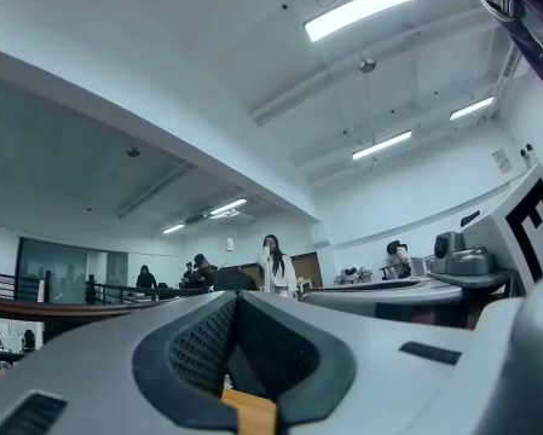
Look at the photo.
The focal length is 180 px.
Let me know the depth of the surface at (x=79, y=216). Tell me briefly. I'd estimate 3.65 m.
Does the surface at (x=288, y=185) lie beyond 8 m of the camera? no
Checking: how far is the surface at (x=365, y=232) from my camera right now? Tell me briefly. That's 4.80 m.
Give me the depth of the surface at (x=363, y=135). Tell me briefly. Estimated at 3.84 m.
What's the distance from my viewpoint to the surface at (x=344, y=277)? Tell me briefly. The surface at (x=344, y=277) sits about 3.75 m away.
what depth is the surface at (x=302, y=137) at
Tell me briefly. I'd estimate 3.78 m.
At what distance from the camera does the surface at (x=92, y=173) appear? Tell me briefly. Approximately 2.89 m.
